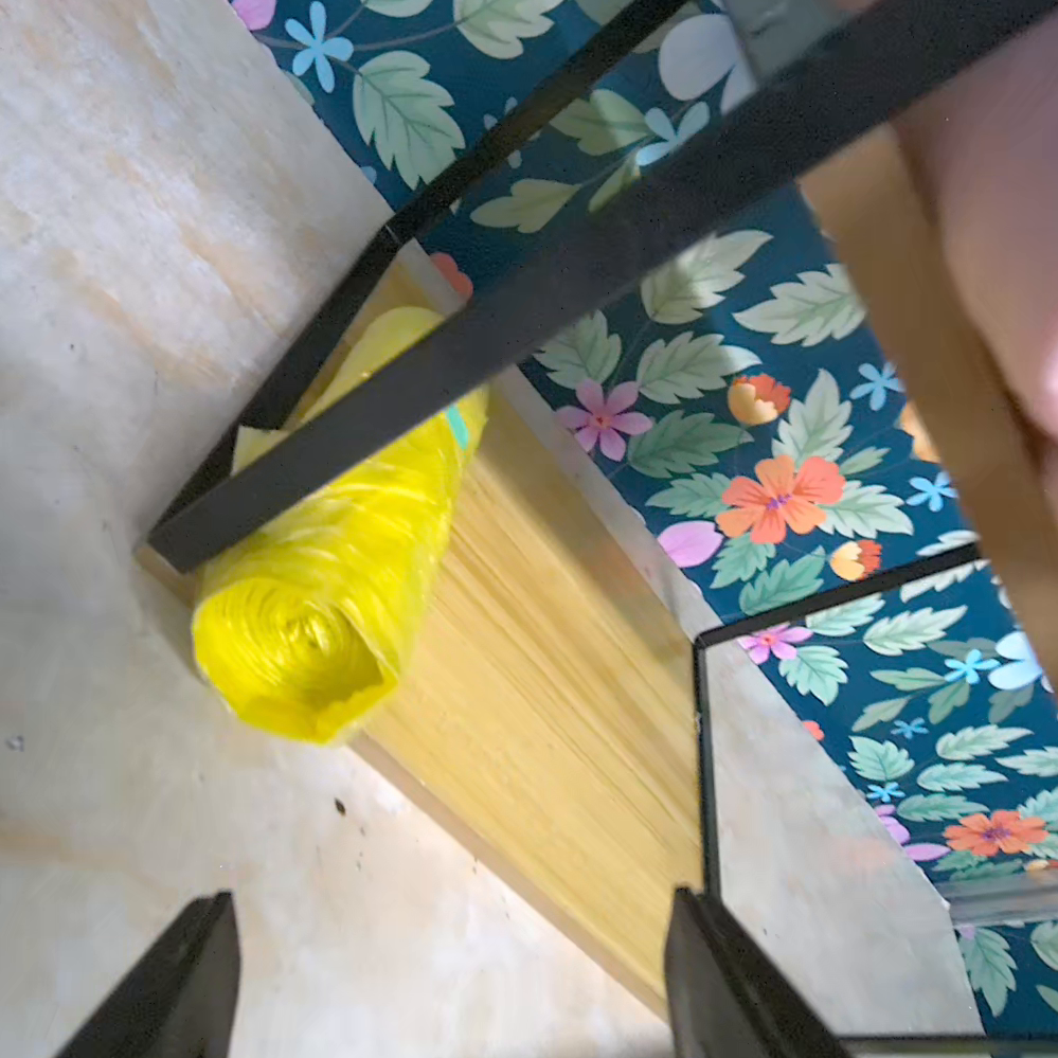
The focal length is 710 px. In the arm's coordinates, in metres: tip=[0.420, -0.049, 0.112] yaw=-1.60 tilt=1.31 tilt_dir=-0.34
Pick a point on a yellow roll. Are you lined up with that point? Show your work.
Yellow roll: at (312, 599)
Going straight down, the gripper lands at: (109, 1008)
Error right in the picture ≈ -0.008 m, after correcting for the viewing angle (in raw pixels, the point is right of the landing spot)
Error up in the picture ≈ 0.062 m
Picture right, in the arm's axes = (cos(yaw), sin(yaw)) = (cos(-1.60), sin(-1.60)) = (-0.029, -1.000)
Picture up, in the arm's axes = (-sin(yaw), cos(yaw)) = (1.000, -0.029)
Move = error right × picture right + error up × picture up = -0.008 × (-0.029, -1.000) + 0.062 × (1.000, -0.029) = (0.062, 0.006) m
Target = tip + move = (0.420, -0.049) + (0.062, 0.006) = (0.482, -0.043) m
Distance to move = √(0.062² + 0.006²) = 0.062 m
Lined up (within 0.02 m)? 0.062 ≥ 0.02, so no
